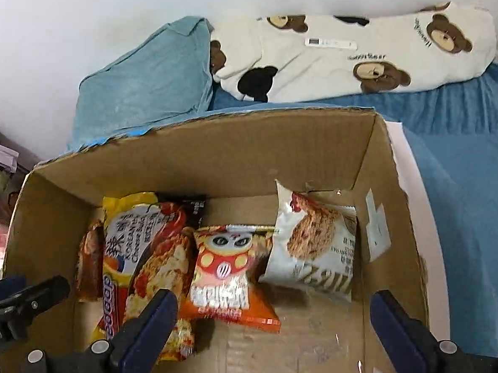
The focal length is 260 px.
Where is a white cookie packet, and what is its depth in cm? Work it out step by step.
Position in the image: (313, 239)
Edge pixels: (274, 233), (354, 248)
Apparent span = sqrt((354 - 274)^2 + (248 - 233)^2) = 81 px
True span ≈ 6.5 cm
Depth = focal length * true span / apparent span = 260 * 6.5 / 81 = 20.9 cm
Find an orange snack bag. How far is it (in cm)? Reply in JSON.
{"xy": [226, 292], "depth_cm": 17.8}
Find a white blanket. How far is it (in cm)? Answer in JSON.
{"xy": [294, 57], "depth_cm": 69.5}
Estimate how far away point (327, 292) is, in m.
0.20
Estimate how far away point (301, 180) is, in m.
0.23
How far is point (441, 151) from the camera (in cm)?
59.2
